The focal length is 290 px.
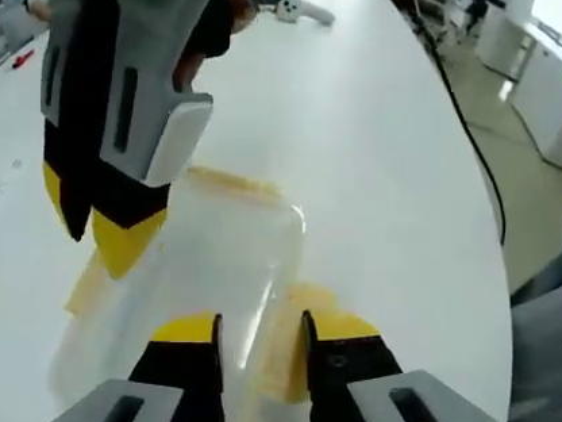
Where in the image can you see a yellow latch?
(287,361)

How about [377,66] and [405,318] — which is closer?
[405,318]

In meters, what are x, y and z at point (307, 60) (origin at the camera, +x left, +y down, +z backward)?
(-0.047, -0.249, -0.431)

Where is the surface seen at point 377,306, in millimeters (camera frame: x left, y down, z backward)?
(-77, 77, -213)

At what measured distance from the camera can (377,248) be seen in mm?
243

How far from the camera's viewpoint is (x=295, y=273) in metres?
0.226

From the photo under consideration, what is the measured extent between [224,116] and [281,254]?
189 mm

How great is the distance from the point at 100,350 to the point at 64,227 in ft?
0.425

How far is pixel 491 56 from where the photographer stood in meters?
2.395

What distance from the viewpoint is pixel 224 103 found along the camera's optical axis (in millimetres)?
345

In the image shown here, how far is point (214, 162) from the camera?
28.5 cm

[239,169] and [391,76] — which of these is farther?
[391,76]

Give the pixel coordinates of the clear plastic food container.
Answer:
(210, 273)

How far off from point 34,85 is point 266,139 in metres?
0.514

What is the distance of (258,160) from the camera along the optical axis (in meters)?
0.291

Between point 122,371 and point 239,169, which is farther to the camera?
point 239,169

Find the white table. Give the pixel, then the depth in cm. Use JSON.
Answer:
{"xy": [365, 152], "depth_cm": 31.0}

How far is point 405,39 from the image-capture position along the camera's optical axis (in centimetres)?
55.3

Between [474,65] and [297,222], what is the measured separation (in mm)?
3673

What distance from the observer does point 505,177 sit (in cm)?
150.4
